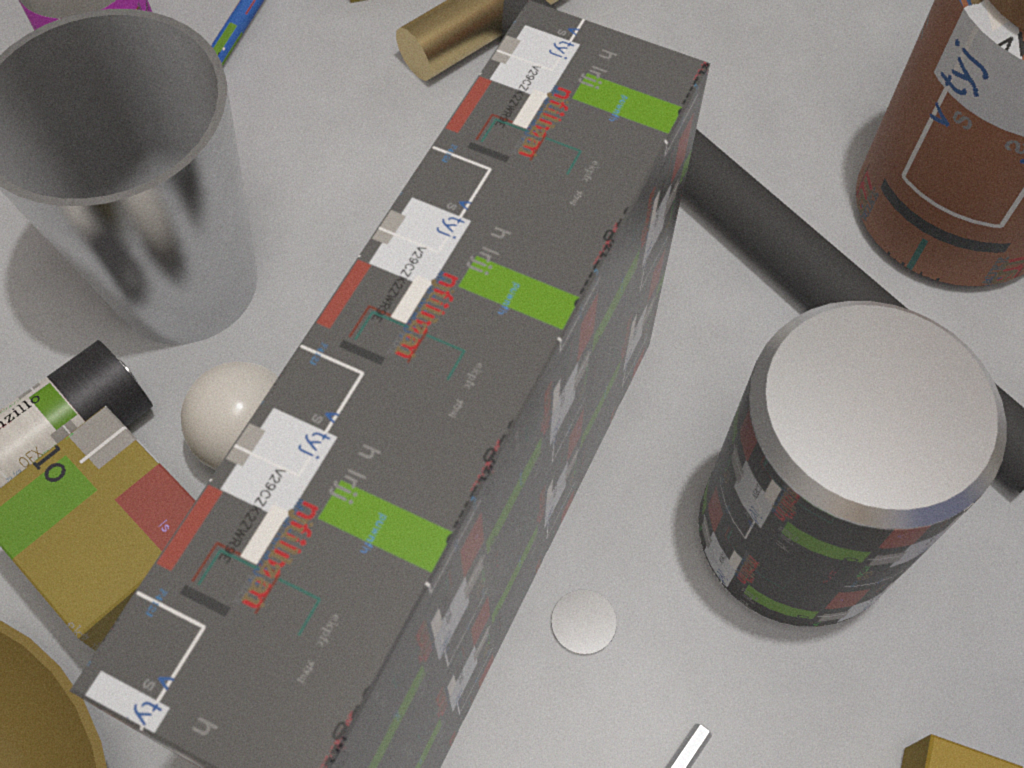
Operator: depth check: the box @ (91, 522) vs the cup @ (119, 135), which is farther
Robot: cup
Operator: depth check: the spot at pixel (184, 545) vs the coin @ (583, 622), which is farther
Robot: coin @ (583, 622)
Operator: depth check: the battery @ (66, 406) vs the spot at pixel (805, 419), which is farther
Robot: battery @ (66, 406)
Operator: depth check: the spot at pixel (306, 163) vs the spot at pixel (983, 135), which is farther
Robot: spot at pixel (306, 163)
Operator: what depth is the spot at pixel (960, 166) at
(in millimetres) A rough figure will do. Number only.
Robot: 402
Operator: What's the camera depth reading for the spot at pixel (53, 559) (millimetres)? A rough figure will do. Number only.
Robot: 356
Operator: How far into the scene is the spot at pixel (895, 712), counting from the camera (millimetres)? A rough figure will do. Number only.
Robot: 381
